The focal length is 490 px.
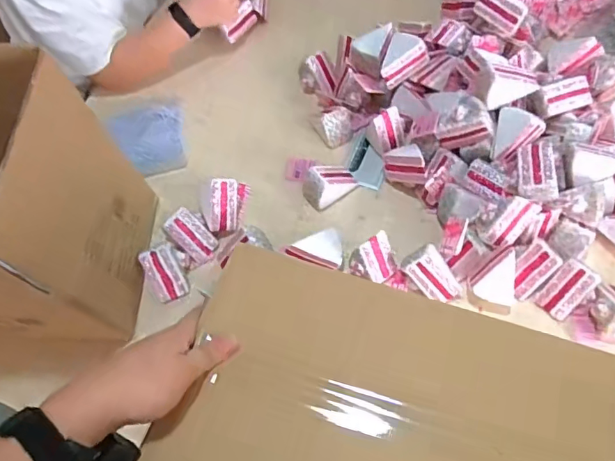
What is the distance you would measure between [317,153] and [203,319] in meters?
0.521

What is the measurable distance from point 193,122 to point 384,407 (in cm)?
70.4

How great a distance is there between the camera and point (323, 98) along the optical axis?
95.2cm

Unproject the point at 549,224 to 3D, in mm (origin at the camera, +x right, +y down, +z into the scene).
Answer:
(383, -9, 756)

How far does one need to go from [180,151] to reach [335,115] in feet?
1.019

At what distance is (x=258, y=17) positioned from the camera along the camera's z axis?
1.077 meters

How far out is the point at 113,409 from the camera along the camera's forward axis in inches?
15.10

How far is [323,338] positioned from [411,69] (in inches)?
22.11

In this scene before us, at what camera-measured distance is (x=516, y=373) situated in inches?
18.64

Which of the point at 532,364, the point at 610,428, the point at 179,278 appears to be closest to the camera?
the point at 610,428

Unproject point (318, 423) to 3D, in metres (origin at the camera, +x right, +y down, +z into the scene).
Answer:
(0.011, 0.183, 0.467)

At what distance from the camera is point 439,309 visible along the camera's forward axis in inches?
19.95

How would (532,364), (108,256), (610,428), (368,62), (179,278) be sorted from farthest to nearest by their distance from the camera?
1. (368,62)
2. (179,278)
3. (108,256)
4. (532,364)
5. (610,428)

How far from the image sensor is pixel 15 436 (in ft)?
1.146

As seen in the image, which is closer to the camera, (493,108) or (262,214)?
(493,108)

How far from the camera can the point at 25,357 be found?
819 millimetres

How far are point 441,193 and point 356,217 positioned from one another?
5.86 inches

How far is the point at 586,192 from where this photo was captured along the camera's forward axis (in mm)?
731

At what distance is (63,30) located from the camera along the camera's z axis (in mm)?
909

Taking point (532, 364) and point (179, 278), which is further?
point (179, 278)

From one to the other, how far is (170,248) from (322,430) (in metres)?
0.447

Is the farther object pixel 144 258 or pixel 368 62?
pixel 368 62

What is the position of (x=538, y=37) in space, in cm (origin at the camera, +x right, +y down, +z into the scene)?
(45.3, -37.8, 93.9)
